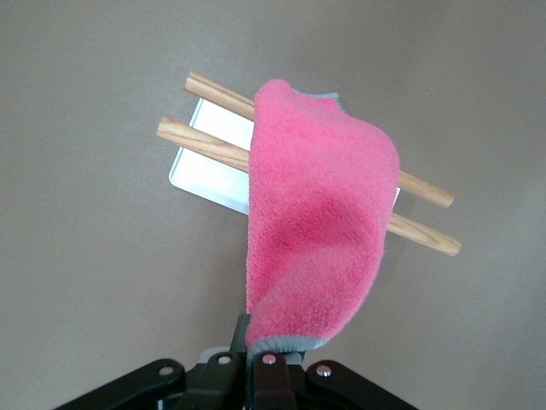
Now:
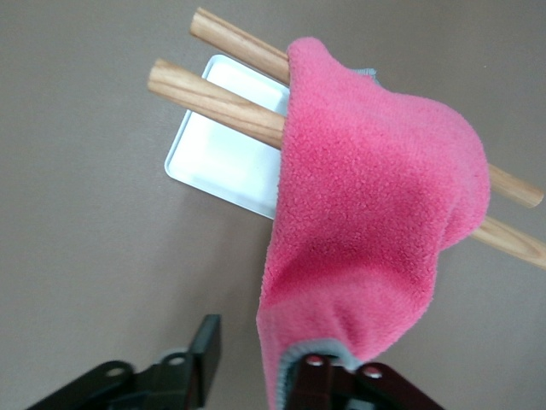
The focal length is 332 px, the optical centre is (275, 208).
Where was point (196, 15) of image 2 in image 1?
[189, 78]
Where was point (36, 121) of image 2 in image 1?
[70, 144]
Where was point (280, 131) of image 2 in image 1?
[245, 161]
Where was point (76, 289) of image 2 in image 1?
[103, 272]
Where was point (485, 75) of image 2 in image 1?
[431, 96]
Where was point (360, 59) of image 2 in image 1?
[324, 86]
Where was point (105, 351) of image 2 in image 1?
[126, 320]
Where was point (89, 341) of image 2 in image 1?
[113, 312]
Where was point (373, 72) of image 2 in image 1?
[336, 95]
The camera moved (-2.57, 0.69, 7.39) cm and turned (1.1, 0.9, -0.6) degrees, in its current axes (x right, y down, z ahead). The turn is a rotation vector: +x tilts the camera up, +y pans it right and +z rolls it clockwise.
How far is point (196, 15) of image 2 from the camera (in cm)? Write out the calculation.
In image 1: (189, 78)
Lens distortion: small
Without the rotation = (189, 78) rotated by (-1.1, -0.9, 0.6) degrees = (185, 84)
Shift in y = 84 - 15 = 69 px
Pixels from centre = 84 - 208 = -124 px
Depth = (focal length * move down - pixels from centre * move ahead) / shift = (332 * 0.69 - (-124) * 7.39) / 69 = (229.08 - (-916.36)) / 69 = 1145.44 / 69 = 16.6 cm
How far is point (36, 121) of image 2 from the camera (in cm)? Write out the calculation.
In image 1: (70, 144)
Lens distortion: small
Without the rotation = (70, 144) rotated by (-1.1, -0.9, 0.6) degrees = (64, 148)
Shift in x = 64 - 36 = 28 px
Pixels from centre = 64 - 275 = -211 px
Depth = (focal length * move right - pixels from centre * move ahead) / shift = (332 * (-2.57) - (-211) * 7.39) / 28 = (-853.24 - (-1559.29)) / 28 = 706.05 / 28 = 25.2 cm
